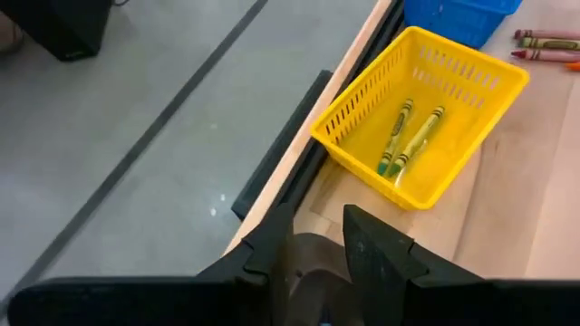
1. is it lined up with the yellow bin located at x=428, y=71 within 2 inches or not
No
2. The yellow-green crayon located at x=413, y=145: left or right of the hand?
right
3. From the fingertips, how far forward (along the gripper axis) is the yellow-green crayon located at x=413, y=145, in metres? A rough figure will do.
Still 0.17 metres.
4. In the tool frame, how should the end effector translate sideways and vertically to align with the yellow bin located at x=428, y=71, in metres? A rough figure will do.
Move the gripper 0.13 metres right and 0.04 metres up.
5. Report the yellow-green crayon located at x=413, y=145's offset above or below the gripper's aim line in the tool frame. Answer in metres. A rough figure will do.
Go 0.02 metres down.
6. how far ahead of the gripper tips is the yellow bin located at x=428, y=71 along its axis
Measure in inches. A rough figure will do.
Approx. 8 inches.
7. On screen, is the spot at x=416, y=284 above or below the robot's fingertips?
The spot at x=416, y=284 appears below the robot's fingertips in the image.
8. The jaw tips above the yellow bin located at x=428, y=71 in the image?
No.
